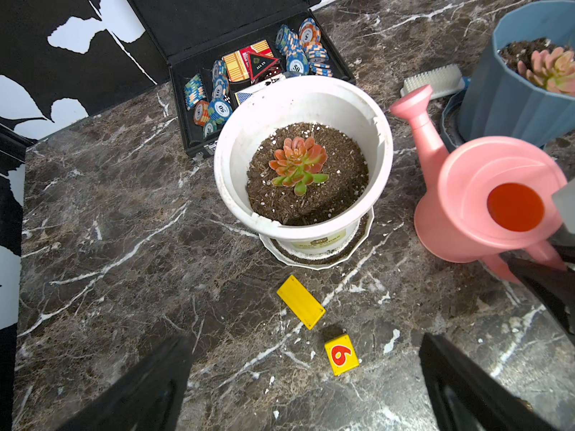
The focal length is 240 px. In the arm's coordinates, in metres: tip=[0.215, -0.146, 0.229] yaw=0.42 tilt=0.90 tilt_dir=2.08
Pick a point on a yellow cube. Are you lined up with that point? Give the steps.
Yellow cube: pixel (339, 354)
Spot straight below the gripper: (325, 332)
Error right in the image ≈ 0.016 m
Error up in the image ≈ -0.020 m
Image right, in the arm's axes = (cos(yaw), sin(yaw)) = (cos(0.42), sin(0.42)) = (0.913, 0.408)
Image up, in the arm's axes = (-sin(yaw), cos(yaw)) = (-0.408, 0.913)
Move = error right · image right + error up · image up = 0.016 · (0.913, 0.408) + (-0.020) · (-0.408, 0.913) = (0.023, -0.012) m
New position = tip + move = (0.215, -0.146) + (0.023, -0.012) = (0.238, -0.158) m
Length of the move = √(0.023² + (-0.012)²) = 0.026 m
Lined up (within 0.02 m)? 0.026 ≥ 0.02, so no
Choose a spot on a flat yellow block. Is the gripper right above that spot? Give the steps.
Flat yellow block: pixel (300, 302)
Spot straight below the gripper: (325, 332)
Error right in the image ≈ -0.029 m
Error up in the image ≈ 0.031 m
Image right, in the arm's axes = (cos(yaw), sin(yaw)) = (cos(0.42), sin(0.42)) = (0.913, 0.408)
Image up, in the arm's axes = (-sin(yaw), cos(yaw)) = (-0.408, 0.913)
Move = error right · image right + error up · image up = -0.029 · (0.913, 0.408) + 0.031 · (-0.408, 0.913) = (-0.039, 0.016) m
New position = tip + move = (0.215, -0.146) + (-0.039, 0.016) = (0.176, -0.130) m
Length of the move = √((-0.039)² + 0.016²) = 0.042 m
Lined up (within 0.02 m)? 0.042 ≥ 0.02, so no
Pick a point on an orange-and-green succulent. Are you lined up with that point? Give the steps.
Orange-and-green succulent: pixel (298, 165)
Spot straight below the gripper: (325, 332)
Error right in the image ≈ -0.016 m
Error up in the image ≈ 0.143 m
Image right, in the arm's axes = (cos(yaw), sin(yaw)) = (cos(0.42), sin(0.42)) = (0.913, 0.408)
Image up, in the arm's axes = (-sin(yaw), cos(yaw)) = (-0.408, 0.913)
Move = error right · image right + error up · image up = -0.016 · (0.913, 0.408) + 0.143 · (-0.408, 0.913) = (-0.073, 0.124) m
New position = tip + move = (0.215, -0.146) + (-0.073, 0.124) = (0.142, -0.022) m
Length of the move = √((-0.073)² + 0.124²) = 0.144 m
Lined up (within 0.02 m)? 0.144 ≥ 0.02, so no
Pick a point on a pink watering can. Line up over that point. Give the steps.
Pink watering can: pixel (466, 186)
Spot straight below the gripper: (325, 332)
Error right in the image ≈ 0.134 m
Error up in the image ≈ 0.110 m
Image right, in the arm's axes = (cos(yaw), sin(yaw)) = (cos(0.42), sin(0.42)) = (0.913, 0.408)
Image up, in the arm's axes = (-sin(yaw), cos(yaw)) = (-0.408, 0.913)
Move = error right · image right + error up · image up = 0.134 · (0.913, 0.408) + 0.110 · (-0.408, 0.913) = (0.077, 0.155) m
New position = tip + move = (0.215, -0.146) + (0.077, 0.155) = (0.292, 0.009) m
Length of the move = √(0.077² + 0.155²) = 0.173 m
Lined up before the move (within 0.02 m)? 0.173 ≥ 0.02, so no
